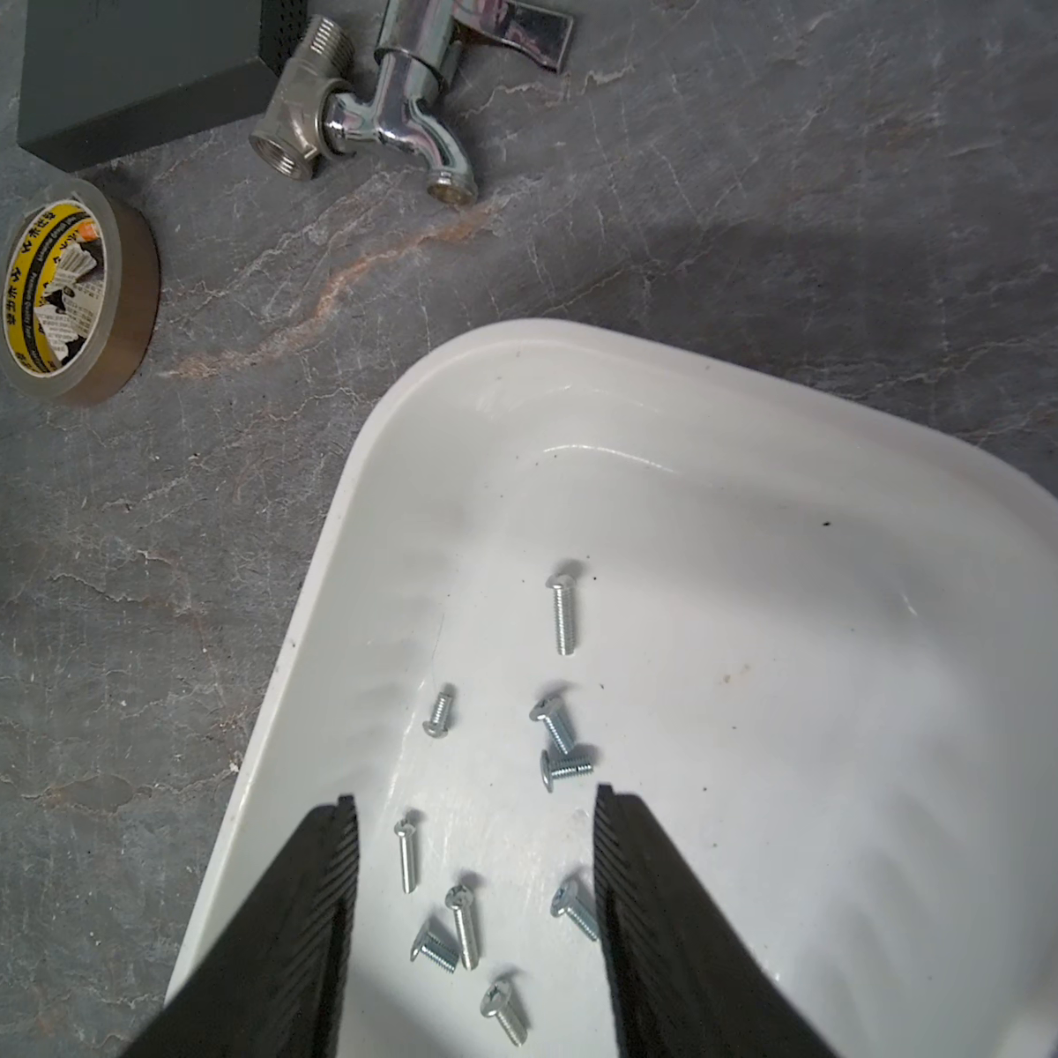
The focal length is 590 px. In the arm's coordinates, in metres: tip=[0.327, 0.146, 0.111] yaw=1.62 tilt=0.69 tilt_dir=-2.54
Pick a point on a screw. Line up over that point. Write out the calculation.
Screw: at (496, 1004)
Going straight down, the gripper lands at: (603, 719)
Offset right in the image ≈ -0.035 m
Offset up in the image ≈ -0.087 m
Image right, in the arm's axes = (cos(yaw), sin(yaw)) = (cos(1.62), sin(1.62)) = (-0.049, 0.999)
Image up, in the arm's axes = (-sin(yaw), cos(yaw)) = (-0.999, -0.049)
Move = offset right × image right + offset up × image up = -0.035 × (-0.049, 0.999) + (-0.087) × (-0.999, -0.049) = (0.089, -0.031) m
Goal = tip + move = (0.327, 0.146) + (0.089, -0.031) = (0.416, 0.115) m
Distance to move = √(0.089² + (-0.031)²) = 0.094 m
Lined up before moving (within 0.02 m)? 0.094 ≥ 0.02, so no
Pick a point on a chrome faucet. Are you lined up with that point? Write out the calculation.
Chrome faucet: at (320, 119)
Going straight down, the gripper lands at: (603, 719)
Offset right in the image ≈ -0.098 m
Offset up in the image ≈ 0.199 m
Image right, in the arm's axes = (cos(yaw), sin(yaw)) = (cos(1.62), sin(1.62)) = (-0.049, 0.999)
Image up, in the arm's axes = (-sin(yaw), cos(yaw)) = (-0.999, -0.049)
Move = offset right × image right + offset up × image up = -0.098 × (-0.049, 0.999) + 0.199 × (-0.999, -0.049) = (-0.194, -0.108) m
Goal = tip + move = (0.327, 0.146) + (-0.194, -0.108) = (0.133, 0.038) m
Distance to move = √((-0.194)² + (-0.108)²) = 0.222 m
Lined up (within 0.02 m)? 0.222 ≥ 0.02, so no
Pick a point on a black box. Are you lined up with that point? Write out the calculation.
Black box: at (137, 71)
Going straight down, the gripper lands at: (603, 719)
Offset right in the image ≈ -0.199 m
Offset up in the image ≈ 0.249 m
Image right, in the arm's axes = (cos(yaw), sin(yaw)) = (cos(1.62), sin(1.62)) = (-0.049, 0.999)
Image up, in the arm's axes = (-sin(yaw), cos(yaw)) = (-0.999, -0.049)
Move = offset right × image right + offset up × image up = -0.199 × (-0.049, 0.999) + 0.249 × (-0.999, -0.049) = (-0.239, -0.211) m
Goal = tip + move = (0.327, 0.146) + (-0.239, -0.211) = (0.088, -0.065) m
Distance to move = √((-0.239)² + (-0.211)²) = 0.319 m
Lined up (within 0.02 m)? 0.319 ≥ 0.02, so no
